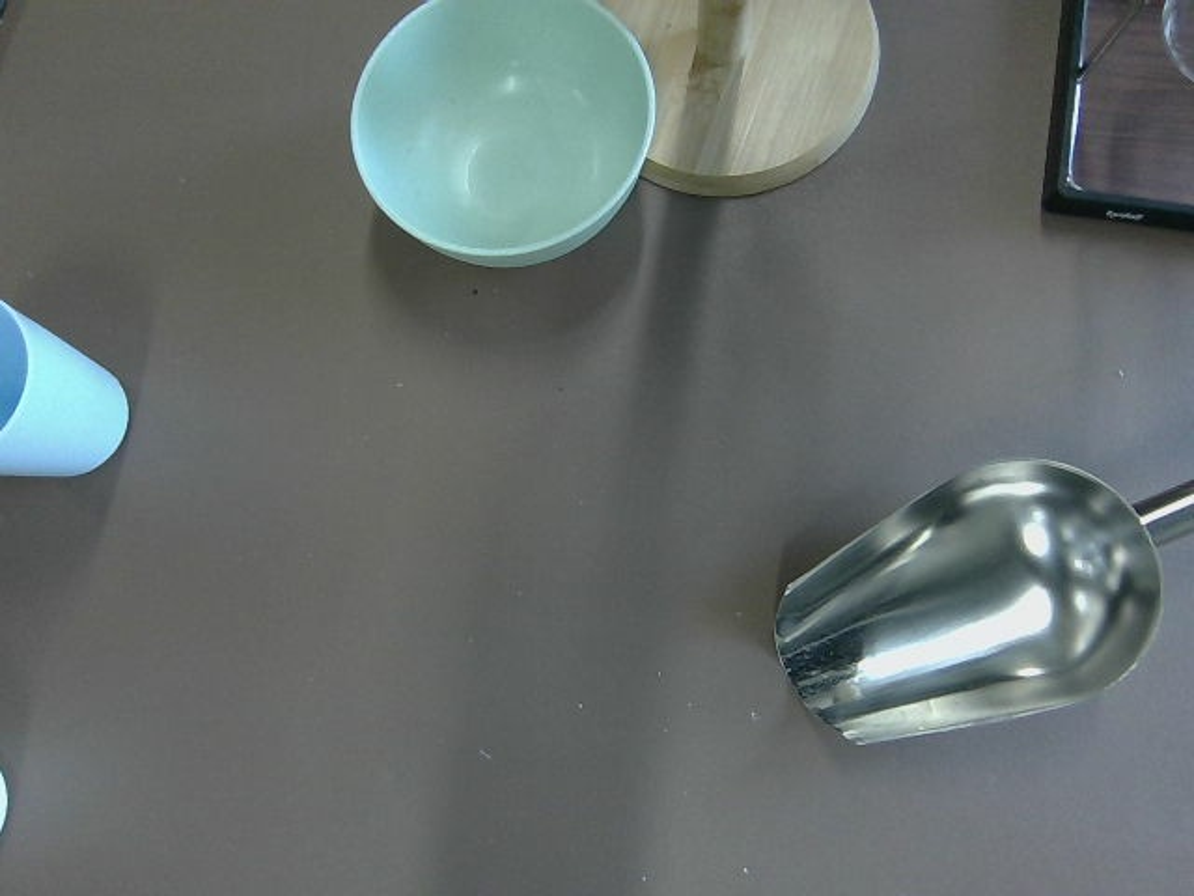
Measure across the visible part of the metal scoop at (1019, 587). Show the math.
Real size ≈ 15.3 cm
Edge pixels: (774, 636), (1158, 560)
Size in the image = √((1158 − 774)² + (636 − 560)²) = 391 px
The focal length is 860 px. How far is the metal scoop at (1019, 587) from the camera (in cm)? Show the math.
Distance from the camera = focal length × real size / size in the image = 860 × 15.3 / 391 = 33.7 cm
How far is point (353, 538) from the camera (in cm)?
40.5
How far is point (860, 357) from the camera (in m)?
0.402
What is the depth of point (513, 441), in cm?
40.8
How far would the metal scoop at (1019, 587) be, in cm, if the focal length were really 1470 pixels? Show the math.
Distance from the camera = focal length × real size / size in the image = 1470 × 15.3 / 391 = 57.5 cm
